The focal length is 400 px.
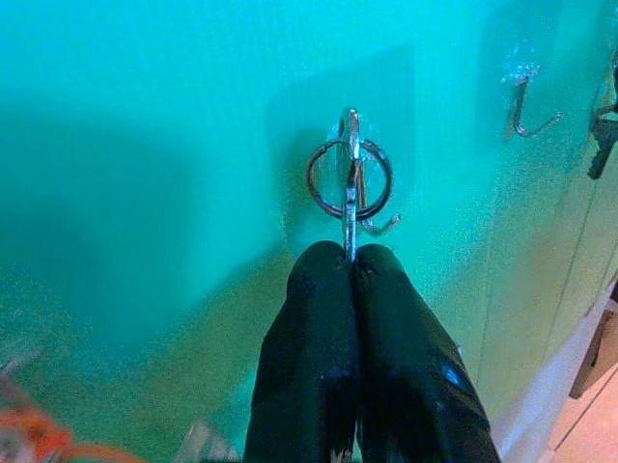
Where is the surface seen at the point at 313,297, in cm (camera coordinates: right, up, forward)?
(0.0, -1.3, 7.4)

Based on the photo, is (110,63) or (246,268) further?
(246,268)

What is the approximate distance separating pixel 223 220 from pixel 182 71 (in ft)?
0.112

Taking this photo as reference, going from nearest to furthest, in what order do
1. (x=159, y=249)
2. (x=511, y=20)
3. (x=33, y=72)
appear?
(x=33, y=72) → (x=159, y=249) → (x=511, y=20)

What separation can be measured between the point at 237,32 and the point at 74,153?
0.129 ft

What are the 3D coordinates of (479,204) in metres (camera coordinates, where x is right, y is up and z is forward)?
(0.072, 0.011, 0.168)

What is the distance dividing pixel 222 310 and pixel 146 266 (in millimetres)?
26

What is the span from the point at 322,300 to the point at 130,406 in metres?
0.060

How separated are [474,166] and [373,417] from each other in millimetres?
118

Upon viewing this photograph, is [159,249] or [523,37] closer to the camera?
[159,249]

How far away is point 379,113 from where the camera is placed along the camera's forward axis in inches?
4.44

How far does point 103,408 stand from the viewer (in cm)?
9.2

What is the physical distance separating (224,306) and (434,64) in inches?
3.69

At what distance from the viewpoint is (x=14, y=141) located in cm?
6.5

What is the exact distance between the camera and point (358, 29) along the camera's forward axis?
0.321ft

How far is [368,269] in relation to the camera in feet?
0.262

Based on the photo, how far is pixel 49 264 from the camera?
0.074 meters

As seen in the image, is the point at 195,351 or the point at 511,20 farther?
the point at 511,20

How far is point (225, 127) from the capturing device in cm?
8.6

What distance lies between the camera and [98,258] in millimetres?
79

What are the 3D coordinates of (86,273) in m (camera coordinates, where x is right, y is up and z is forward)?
(-0.045, -0.009, 0.078)

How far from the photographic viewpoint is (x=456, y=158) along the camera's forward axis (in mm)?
144

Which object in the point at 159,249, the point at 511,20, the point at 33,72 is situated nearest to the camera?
the point at 33,72
